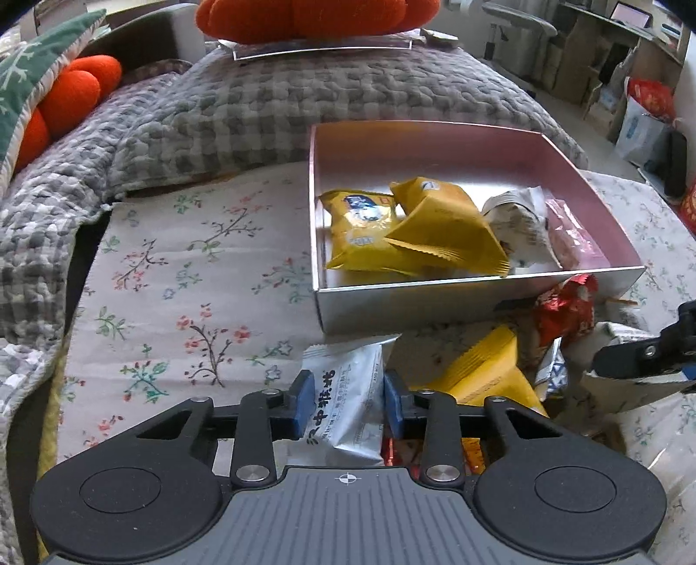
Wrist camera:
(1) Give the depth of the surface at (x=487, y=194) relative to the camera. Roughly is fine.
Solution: It's roughly 28 cm from the lens.
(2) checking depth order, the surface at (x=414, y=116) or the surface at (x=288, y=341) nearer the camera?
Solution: The surface at (x=288, y=341), I think.
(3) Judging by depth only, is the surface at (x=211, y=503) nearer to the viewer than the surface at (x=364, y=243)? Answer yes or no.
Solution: yes
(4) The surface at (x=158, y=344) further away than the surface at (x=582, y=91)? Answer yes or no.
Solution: no
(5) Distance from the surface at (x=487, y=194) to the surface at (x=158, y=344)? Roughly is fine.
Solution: Somewhere around 30 cm.
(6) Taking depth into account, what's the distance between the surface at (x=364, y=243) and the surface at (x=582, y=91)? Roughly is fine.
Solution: Around 241 cm, point to point.
